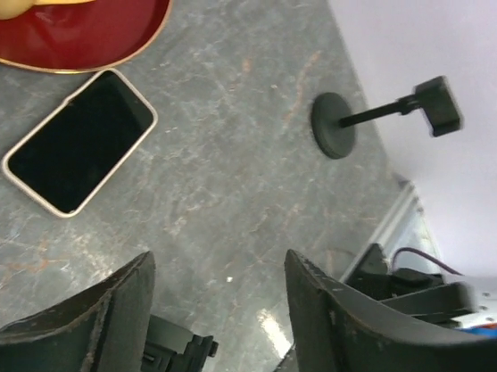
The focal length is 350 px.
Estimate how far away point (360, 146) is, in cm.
65.0
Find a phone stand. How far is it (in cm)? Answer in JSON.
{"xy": [335, 120], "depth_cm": 57.5}
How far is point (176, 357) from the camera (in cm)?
28.1
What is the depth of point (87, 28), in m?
0.348
